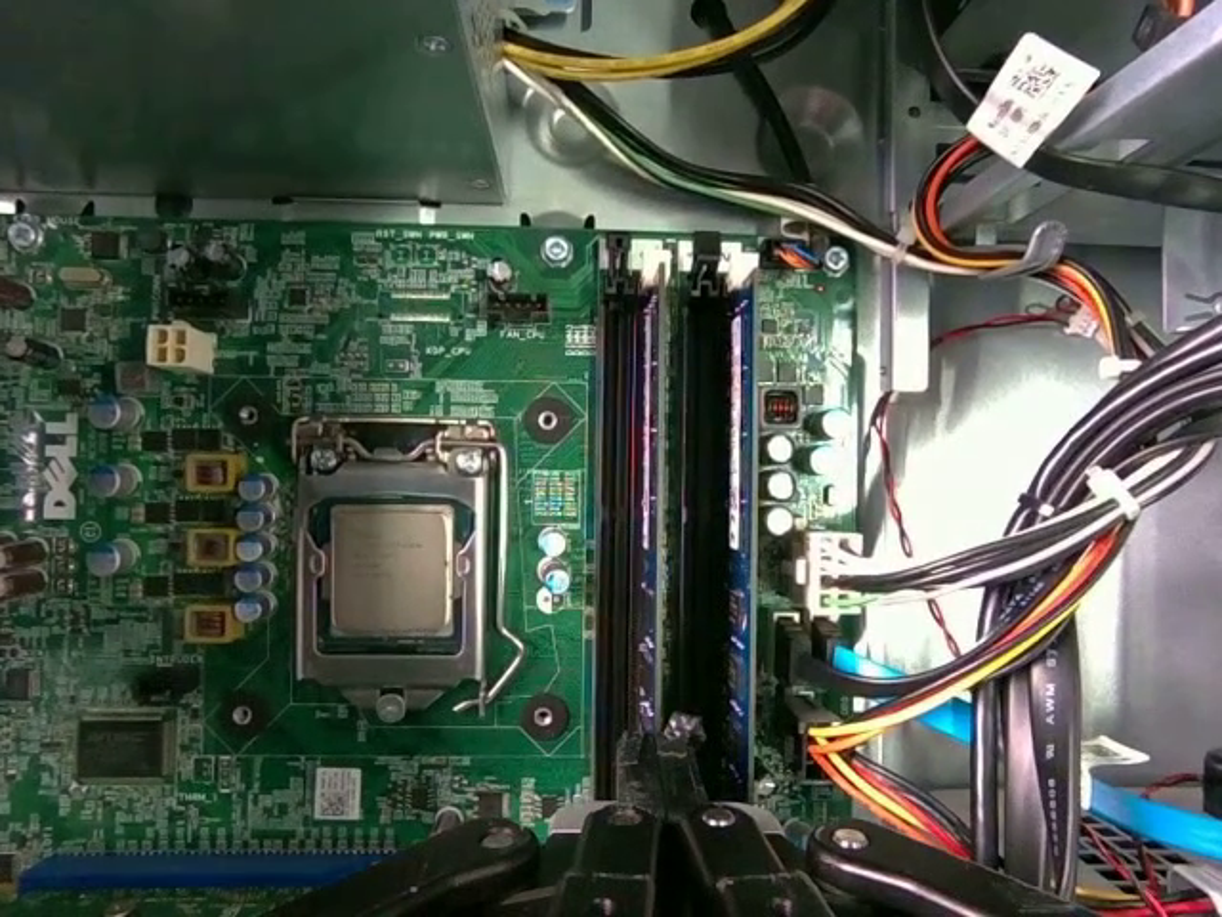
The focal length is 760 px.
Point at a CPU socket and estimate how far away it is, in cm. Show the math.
Location: (390, 583)
Edge pixels: (399, 423), (399, 694)
Span in the image = 694 − 423 = 271 px
Real span ≈ 6.7 cm
Depth = focal length × real span ÷ span in the image = 760 × 6.7 ÷ 271 = 18.8 cm
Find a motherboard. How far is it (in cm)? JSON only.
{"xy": [289, 289], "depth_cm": 19.0}
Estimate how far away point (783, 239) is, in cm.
19.2
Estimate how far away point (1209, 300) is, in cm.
15.6
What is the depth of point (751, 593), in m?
0.167
